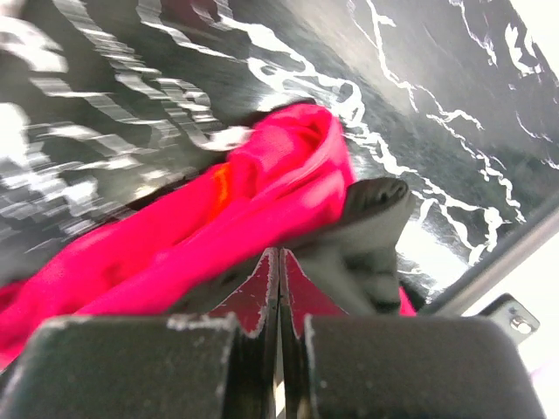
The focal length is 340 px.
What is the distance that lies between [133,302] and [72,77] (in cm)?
13.3

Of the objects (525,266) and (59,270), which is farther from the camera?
(525,266)

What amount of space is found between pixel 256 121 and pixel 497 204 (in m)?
0.207

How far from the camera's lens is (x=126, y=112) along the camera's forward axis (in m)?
0.206

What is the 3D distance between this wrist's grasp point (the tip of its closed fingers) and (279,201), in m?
0.045

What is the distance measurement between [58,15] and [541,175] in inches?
13.70

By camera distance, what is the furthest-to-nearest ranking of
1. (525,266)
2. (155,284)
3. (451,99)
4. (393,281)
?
1. (525,266)
2. (451,99)
3. (393,281)
4. (155,284)

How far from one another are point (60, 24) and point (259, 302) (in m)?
0.192

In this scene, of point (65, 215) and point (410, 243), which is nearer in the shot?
point (65, 215)

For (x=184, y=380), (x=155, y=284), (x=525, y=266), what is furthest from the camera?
(x=525, y=266)

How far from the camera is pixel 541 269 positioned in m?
0.315

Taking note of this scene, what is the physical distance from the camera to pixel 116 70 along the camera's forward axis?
0.195 meters

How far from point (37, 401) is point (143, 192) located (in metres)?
0.214

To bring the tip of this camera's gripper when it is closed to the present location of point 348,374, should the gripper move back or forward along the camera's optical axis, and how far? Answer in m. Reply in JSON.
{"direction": "back", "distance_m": 0.113}

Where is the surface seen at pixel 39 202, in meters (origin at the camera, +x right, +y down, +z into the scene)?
(-0.159, -0.007, 0.221)

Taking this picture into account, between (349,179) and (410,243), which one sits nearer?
(349,179)

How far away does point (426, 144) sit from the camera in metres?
0.245

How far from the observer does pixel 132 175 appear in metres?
0.222

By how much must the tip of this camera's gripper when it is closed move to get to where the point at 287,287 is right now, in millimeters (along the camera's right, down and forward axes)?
(3, 2, -51)

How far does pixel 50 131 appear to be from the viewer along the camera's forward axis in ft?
0.667

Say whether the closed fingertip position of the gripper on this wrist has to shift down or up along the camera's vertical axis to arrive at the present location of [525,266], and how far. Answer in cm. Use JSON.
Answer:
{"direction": "down", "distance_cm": 3.0}

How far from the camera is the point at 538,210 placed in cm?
28.7

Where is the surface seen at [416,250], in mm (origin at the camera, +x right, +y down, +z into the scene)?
(111, 31, 285)

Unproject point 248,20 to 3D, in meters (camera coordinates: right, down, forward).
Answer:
(-0.020, -0.110, 0.194)

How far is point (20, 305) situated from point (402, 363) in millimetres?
285

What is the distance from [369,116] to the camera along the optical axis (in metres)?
0.230

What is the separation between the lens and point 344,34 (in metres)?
0.205
